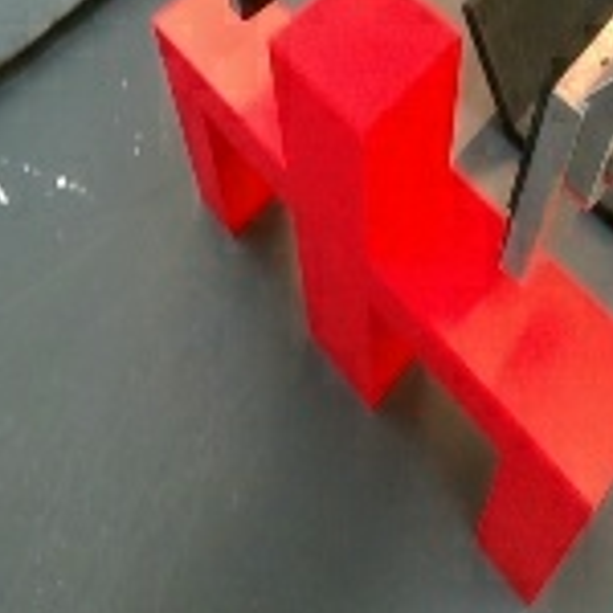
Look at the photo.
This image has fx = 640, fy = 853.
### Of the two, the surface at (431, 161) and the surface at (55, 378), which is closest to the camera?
The surface at (431, 161) is closest.

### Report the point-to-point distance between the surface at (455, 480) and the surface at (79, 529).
I get 115 millimetres.

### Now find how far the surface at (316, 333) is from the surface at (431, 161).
Around 77 millimetres, point to point.

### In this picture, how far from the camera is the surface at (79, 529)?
204 millimetres, roughly.

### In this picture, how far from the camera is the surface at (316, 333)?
It's roughly 215 millimetres from the lens.

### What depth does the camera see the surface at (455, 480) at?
Looks like 198 millimetres.

